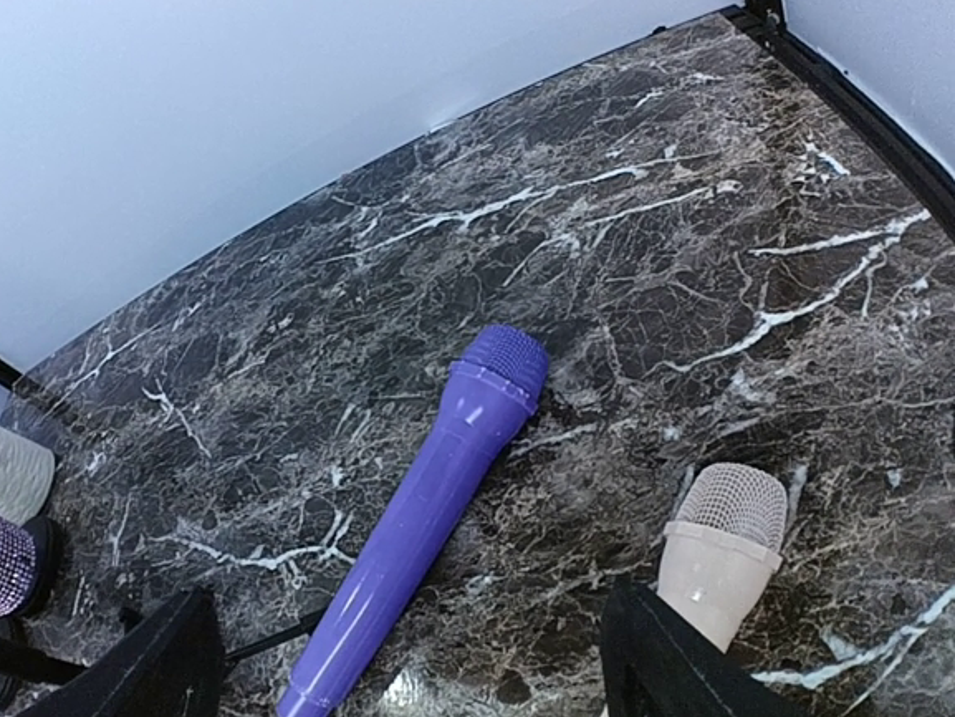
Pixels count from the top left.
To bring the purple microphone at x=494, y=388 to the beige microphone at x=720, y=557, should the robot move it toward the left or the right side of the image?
right
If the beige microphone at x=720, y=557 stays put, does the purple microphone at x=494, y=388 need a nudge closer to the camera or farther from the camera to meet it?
closer
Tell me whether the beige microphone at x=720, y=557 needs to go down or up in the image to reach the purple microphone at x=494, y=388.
up
